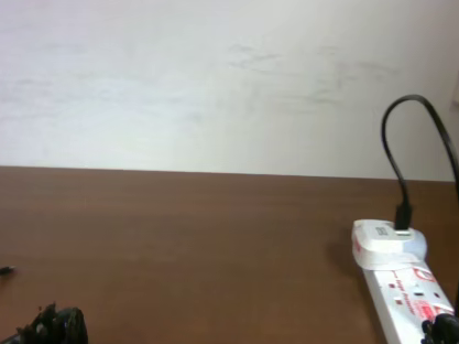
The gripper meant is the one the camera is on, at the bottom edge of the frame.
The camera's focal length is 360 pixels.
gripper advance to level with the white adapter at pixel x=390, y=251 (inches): 9.0
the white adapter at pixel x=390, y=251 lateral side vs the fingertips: right
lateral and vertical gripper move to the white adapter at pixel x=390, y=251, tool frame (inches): 5.0 to the right, then 4.9 down
